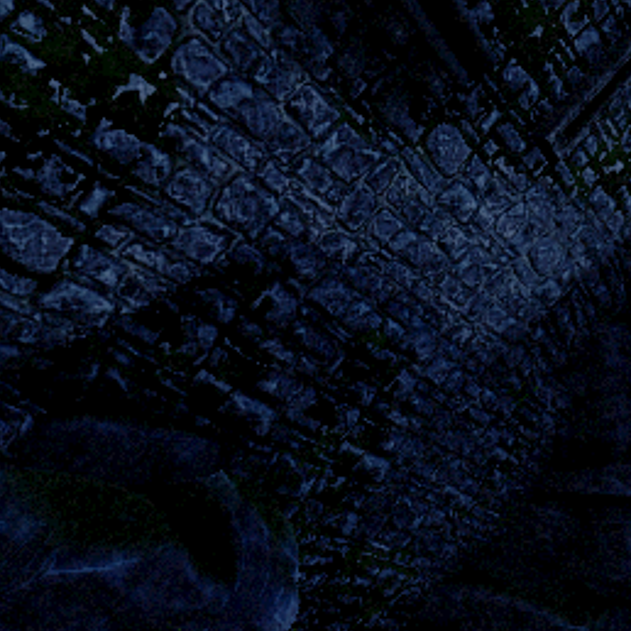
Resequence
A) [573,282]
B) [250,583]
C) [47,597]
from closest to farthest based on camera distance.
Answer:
1. [47,597]
2. [250,583]
3. [573,282]

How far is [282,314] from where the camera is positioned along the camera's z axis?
376 inches

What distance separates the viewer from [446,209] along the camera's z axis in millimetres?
10339

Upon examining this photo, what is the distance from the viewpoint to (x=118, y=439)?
8.82 m

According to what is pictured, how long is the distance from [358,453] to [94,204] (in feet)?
19.0

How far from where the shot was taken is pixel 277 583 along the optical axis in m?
8.81

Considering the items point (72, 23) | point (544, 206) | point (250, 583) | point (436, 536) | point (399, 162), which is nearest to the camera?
point (72, 23)

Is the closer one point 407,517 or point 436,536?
point 407,517

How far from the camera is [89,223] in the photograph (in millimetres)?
7765

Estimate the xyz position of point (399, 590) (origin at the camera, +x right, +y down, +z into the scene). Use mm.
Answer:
(1628, 4997, 14602)

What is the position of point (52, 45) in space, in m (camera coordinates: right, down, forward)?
(-2.13, -2.24, 6.55)

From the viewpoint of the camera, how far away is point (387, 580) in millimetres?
14196

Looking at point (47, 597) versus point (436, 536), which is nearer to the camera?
point (47, 597)

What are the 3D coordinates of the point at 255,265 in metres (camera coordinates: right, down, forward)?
(-0.64, -0.59, 9.11)

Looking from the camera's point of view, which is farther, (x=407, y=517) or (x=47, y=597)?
(x=407, y=517)

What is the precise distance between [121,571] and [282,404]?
3378mm

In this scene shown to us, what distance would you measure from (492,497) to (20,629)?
9.97 metres

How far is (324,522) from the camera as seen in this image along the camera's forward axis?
12.0m

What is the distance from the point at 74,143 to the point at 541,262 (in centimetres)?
785

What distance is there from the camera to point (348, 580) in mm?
13452

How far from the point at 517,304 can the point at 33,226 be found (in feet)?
26.1

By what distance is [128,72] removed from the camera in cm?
700

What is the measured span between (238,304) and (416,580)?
8.09m
